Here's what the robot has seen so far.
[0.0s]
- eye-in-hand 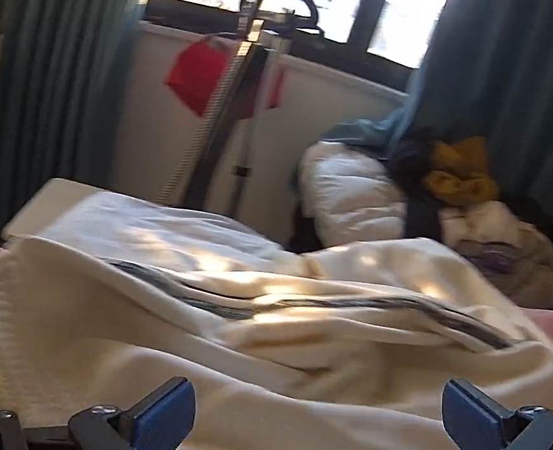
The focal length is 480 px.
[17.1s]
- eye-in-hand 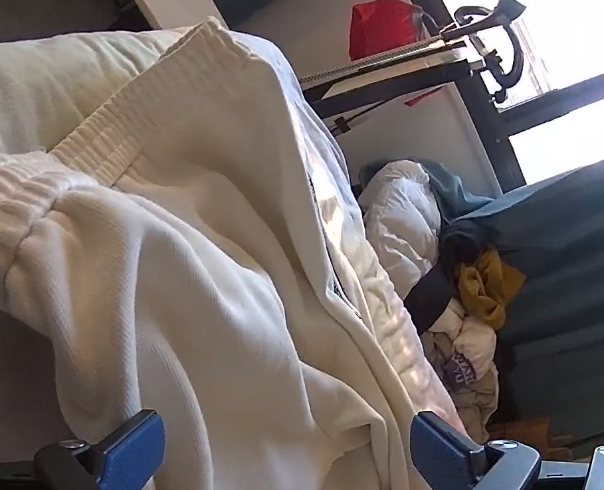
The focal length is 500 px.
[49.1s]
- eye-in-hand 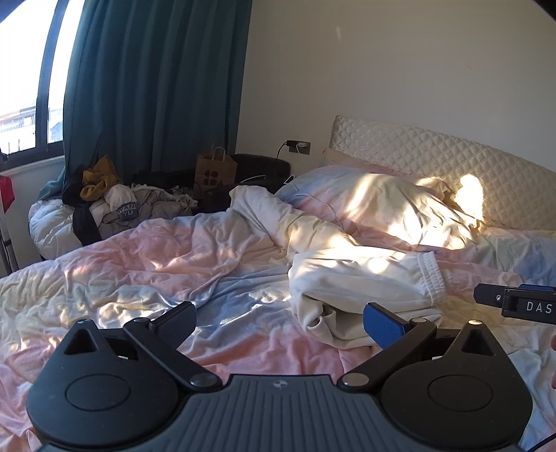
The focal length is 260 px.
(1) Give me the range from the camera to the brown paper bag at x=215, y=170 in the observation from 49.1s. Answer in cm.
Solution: 177 cm
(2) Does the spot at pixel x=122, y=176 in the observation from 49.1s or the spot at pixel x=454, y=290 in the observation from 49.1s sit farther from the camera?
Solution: The spot at pixel x=122, y=176 in the observation from 49.1s
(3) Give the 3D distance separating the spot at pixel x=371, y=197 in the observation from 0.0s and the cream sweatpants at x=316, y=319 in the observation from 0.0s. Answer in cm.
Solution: 89 cm
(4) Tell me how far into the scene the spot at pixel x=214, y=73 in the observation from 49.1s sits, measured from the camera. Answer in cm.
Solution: 172 cm
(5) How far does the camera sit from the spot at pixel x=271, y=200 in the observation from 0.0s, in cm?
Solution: 169 cm
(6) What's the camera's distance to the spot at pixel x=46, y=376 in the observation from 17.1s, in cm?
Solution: 20 cm
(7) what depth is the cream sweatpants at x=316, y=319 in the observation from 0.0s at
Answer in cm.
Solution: 42 cm
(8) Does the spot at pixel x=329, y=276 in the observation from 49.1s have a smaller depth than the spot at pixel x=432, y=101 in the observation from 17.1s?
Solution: Yes
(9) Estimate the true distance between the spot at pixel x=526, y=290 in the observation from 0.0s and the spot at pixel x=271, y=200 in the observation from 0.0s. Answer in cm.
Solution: 91 cm
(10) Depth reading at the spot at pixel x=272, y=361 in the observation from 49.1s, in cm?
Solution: 42 cm
